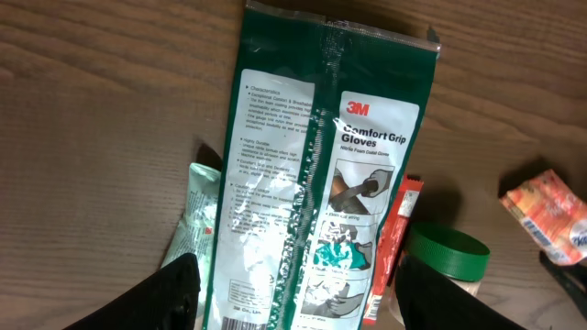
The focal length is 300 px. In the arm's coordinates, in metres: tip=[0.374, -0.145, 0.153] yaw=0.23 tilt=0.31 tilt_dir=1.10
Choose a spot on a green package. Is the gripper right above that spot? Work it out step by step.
Green package: at (333, 82)
Where the gripper would land: (259, 176)
Offset right in the picture ~ 0.051 m
Offset up in the picture ~ 0.065 m
Picture right, in the arm's axes = (cos(yaw), sin(yaw)) = (cos(0.23), sin(0.23)) = (0.974, 0.228)
Picture up, in the arm's axes = (-sin(yaw), cos(yaw)) = (-0.228, 0.974)
Move = offset right * picture right + offset up * picture up = 0.051 * (0.974, 0.228) + 0.065 * (-0.228, 0.974) = (0.035, 0.075) m
Target = tip + move = (0.374, -0.145) + (0.035, 0.075) = (0.409, -0.070) m
Distance to move = sqrt(0.035**2 + 0.075**2) = 0.083 m
Lined up (within 0.02 m)? 0.083 >= 0.02, so no
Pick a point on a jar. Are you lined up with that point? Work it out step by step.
Jar: at (443, 247)
Where the gripper would land: (259, 176)
Offset right in the picture ~ 0.145 m
Offset up in the picture ~ -0.062 m
Picture right, in the arm's axes = (cos(yaw), sin(yaw)) = (cos(0.23), sin(0.23)) = (0.974, 0.228)
Picture up, in the arm's axes = (-sin(yaw), cos(yaw)) = (-0.228, 0.974)
Move = offset right * picture right + offset up * picture up = 0.145 * (0.974, 0.228) + (-0.062) * (-0.228, 0.974) = (0.155, -0.027) m
Target = tip + move = (0.374, -0.145) + (0.155, -0.027) = (0.529, -0.172) m
Distance to move = sqrt(0.155**2 + (-0.027)**2) = 0.157 m
Lined up (within 0.02 m)? 0.157 >= 0.02, so no
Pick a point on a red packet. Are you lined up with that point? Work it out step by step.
Red packet: at (410, 187)
Where the gripper would land: (259, 176)
Offset right in the picture ~ 0.140 m
Offset up in the picture ~ -0.025 m
Picture right, in the arm's axes = (cos(yaw), sin(yaw)) = (cos(0.23), sin(0.23)) = (0.974, 0.228)
Picture up, in the arm's axes = (-sin(yaw), cos(yaw)) = (-0.228, 0.974)
Move = offset right * picture right + offset up * picture up = 0.140 * (0.974, 0.228) + (-0.025) * (-0.228, 0.974) = (0.142, 0.008) m
Target = tip + move = (0.374, -0.145) + (0.142, 0.008) = (0.516, -0.137) m
Distance to move = sqrt(0.142**2 + 0.008**2) = 0.142 m
Lined up (within 0.02 m)? 0.142 >= 0.02, so no
